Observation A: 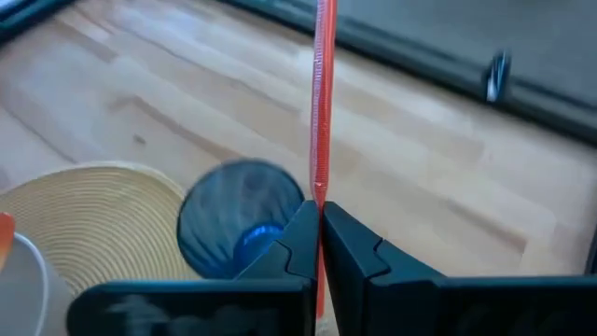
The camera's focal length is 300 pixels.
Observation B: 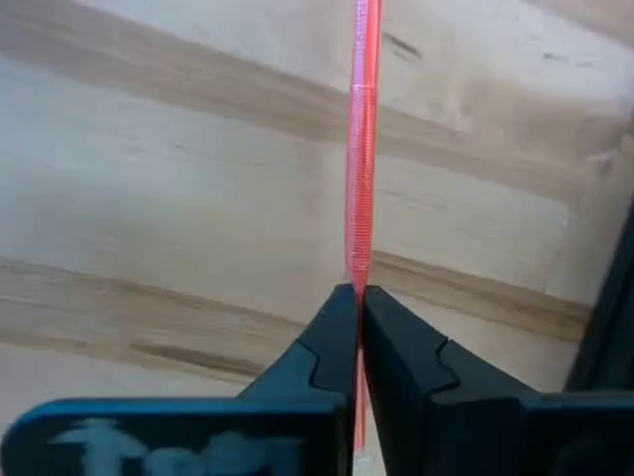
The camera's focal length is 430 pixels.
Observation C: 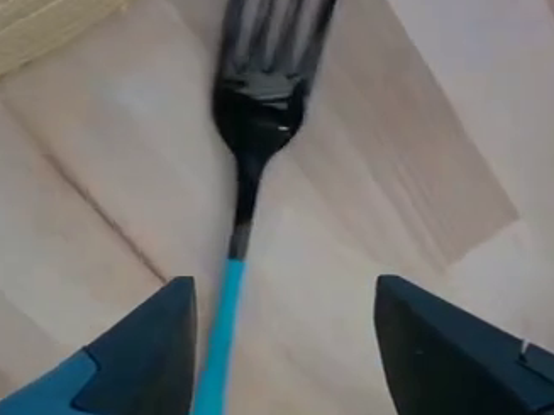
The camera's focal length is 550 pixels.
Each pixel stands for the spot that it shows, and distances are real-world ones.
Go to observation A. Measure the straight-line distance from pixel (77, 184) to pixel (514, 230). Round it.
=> 48 cm
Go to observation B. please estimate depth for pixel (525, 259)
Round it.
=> 15 cm
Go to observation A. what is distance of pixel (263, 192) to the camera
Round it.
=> 22 cm
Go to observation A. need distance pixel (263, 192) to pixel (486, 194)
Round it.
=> 25 cm
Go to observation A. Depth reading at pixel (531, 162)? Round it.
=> 33 cm
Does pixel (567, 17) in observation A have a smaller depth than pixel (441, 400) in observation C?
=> no
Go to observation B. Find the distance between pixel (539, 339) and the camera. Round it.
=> 16 cm
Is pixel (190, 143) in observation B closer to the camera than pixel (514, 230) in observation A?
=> yes
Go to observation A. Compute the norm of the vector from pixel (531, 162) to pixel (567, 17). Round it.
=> 28 cm
